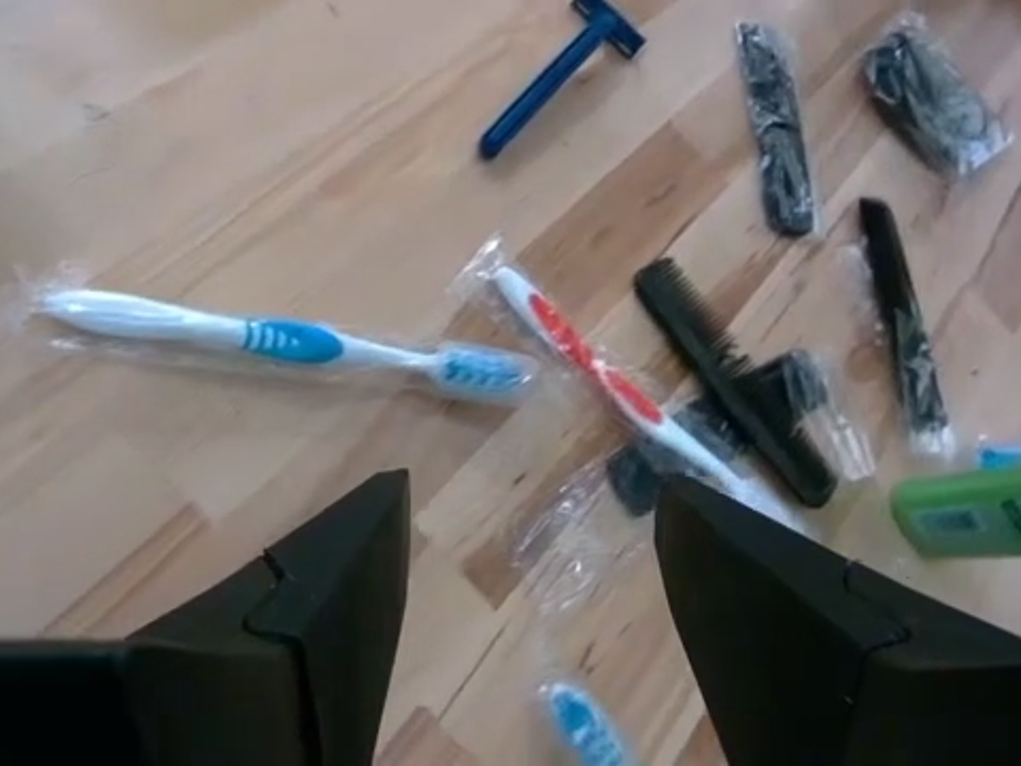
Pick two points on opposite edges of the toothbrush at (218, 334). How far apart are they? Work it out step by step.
True size ~ 16.6 cm
Endpoints: (36, 307), (530, 381)
Size in pixels = sqrt((530 - 36)**2 + (381 - 307)**2) = 500 px
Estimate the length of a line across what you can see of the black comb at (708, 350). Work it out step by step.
True size ~ 12.9 cm
Endpoints: (642, 268), (828, 498)
Size in pixels = sqrt((828 - 642)**2 + (498 - 268)**2) = 296 px
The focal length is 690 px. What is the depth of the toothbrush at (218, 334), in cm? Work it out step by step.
Depth = focal length * true size / size in pixels = 690 * 16.6 / 500 = 22.9 cm
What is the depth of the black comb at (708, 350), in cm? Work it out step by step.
Depth = focal length * true size / size in pixels = 690 * 12.9 / 296 = 30.1 cm
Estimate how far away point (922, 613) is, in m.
0.062
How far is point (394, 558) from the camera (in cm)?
9.3
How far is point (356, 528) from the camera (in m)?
0.082
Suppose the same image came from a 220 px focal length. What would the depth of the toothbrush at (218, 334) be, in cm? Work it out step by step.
Depth = focal length * true size / size in pixels = 220 * 16.6 / 500 = 7.3 cm
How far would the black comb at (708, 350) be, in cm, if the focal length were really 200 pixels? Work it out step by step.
Depth = focal length * true size / size in pixels = 200 * 12.9 / 296 = 8.7 cm
